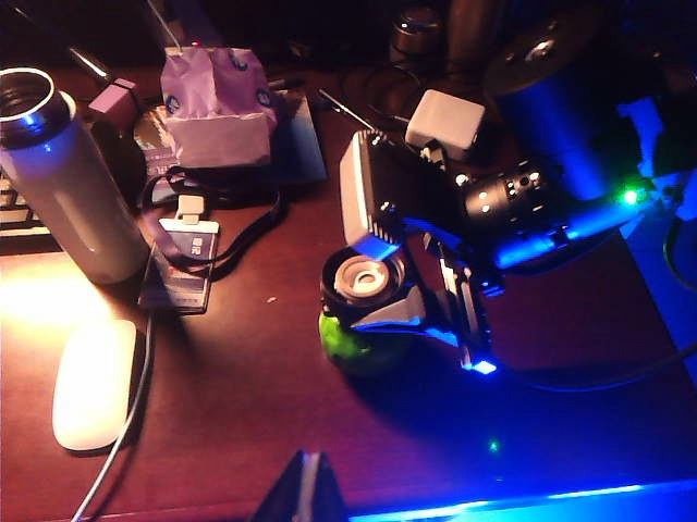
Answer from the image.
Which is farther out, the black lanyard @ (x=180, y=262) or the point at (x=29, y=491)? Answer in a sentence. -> Comparing how far the black lanyard @ (x=180, y=262) and the point at (x=29, y=491) are from the camera, the farther is the black lanyard @ (x=180, y=262).
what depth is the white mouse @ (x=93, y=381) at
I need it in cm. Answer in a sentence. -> In camera coordinates, the white mouse @ (x=93, y=381) has a depth of 41.6 cm.
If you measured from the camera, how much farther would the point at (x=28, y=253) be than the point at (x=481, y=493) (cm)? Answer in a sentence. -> The distance from the camera to the point at (x=28, y=253) exceeds that to the point at (x=481, y=493) by 10.6 cm.
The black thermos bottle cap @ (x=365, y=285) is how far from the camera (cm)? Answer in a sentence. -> The black thermos bottle cap @ (x=365, y=285) appears at a camera distance of 36.6 cm.
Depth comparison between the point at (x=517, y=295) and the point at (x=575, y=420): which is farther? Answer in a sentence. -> Ranking the point at (x=517, y=295) and the point at (x=575, y=420) by depth, the farther comes out as the point at (x=517, y=295).
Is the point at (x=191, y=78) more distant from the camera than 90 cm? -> no
